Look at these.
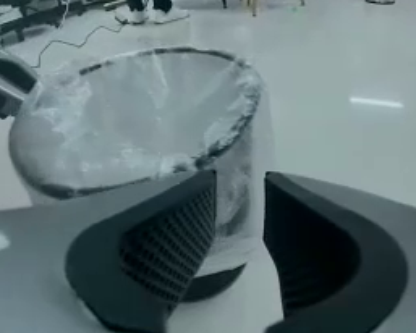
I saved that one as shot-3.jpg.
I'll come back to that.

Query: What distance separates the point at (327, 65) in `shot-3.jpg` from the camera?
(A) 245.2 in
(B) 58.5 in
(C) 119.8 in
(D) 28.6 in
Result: (D) 28.6 in
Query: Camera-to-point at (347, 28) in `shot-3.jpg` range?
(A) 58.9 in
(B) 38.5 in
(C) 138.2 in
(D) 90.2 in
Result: (B) 38.5 in
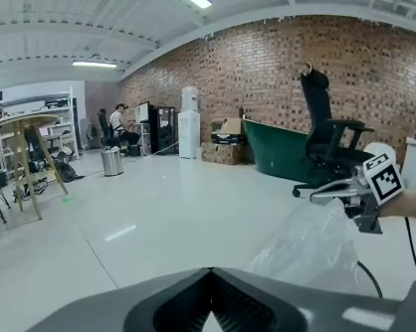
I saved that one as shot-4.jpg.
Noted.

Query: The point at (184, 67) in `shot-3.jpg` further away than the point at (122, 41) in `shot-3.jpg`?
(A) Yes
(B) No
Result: (B) No
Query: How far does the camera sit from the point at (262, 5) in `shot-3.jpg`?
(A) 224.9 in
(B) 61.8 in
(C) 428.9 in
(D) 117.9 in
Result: (B) 61.8 in
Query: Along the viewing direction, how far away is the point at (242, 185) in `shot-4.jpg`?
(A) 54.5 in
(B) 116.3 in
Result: (A) 54.5 in
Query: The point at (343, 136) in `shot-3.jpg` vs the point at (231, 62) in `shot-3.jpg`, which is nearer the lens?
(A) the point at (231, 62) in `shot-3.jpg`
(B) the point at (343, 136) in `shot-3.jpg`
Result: (A) the point at (231, 62) in `shot-3.jpg`
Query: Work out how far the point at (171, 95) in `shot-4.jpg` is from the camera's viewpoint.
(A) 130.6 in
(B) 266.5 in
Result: (A) 130.6 in
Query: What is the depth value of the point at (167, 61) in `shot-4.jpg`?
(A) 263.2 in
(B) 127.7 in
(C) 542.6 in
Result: (B) 127.7 in
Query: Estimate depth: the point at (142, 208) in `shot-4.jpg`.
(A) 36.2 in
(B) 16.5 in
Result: (A) 36.2 in
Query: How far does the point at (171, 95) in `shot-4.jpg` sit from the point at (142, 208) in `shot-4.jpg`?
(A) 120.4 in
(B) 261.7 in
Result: (A) 120.4 in
